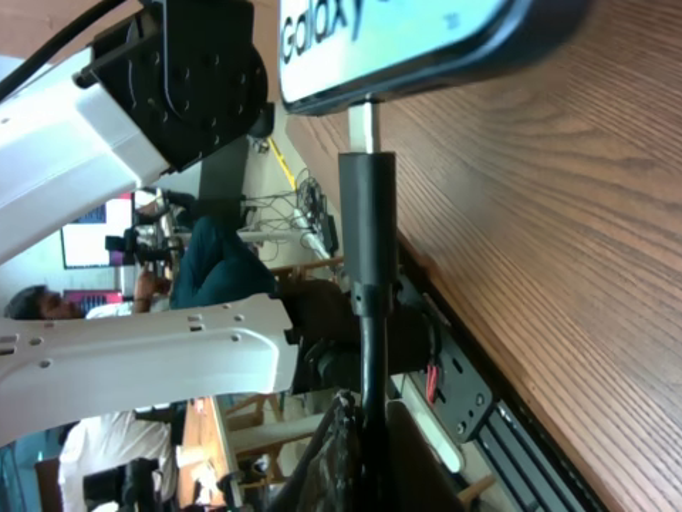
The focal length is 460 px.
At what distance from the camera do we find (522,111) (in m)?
0.356

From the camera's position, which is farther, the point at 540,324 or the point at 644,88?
the point at 540,324

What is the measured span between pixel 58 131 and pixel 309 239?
2.924m

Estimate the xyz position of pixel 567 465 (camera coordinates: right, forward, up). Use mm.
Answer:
(166, 323, -154)

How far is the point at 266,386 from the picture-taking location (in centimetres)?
35.4

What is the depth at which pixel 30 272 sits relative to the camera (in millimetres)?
3072

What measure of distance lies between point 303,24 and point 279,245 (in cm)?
329.0

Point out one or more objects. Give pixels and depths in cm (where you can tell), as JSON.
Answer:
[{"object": "blurred person", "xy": [220, 256]}, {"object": "black rail", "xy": [500, 413], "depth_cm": 36.8}]

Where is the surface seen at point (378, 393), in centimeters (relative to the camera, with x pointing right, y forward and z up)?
(0.7, 8.5, -2.5)

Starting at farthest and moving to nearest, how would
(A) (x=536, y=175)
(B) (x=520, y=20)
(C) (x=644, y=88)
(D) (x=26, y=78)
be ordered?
(A) (x=536, y=175), (C) (x=644, y=88), (D) (x=26, y=78), (B) (x=520, y=20)

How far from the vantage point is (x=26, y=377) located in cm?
27.9

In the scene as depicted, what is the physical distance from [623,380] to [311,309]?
0.224 metres

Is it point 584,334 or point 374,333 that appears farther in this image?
point 584,334

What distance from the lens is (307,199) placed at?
10.378 ft

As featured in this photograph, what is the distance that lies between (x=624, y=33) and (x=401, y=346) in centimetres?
29.3

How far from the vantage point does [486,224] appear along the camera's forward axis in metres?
0.397

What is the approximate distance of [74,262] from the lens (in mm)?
3024

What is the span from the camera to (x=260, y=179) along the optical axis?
4024 mm
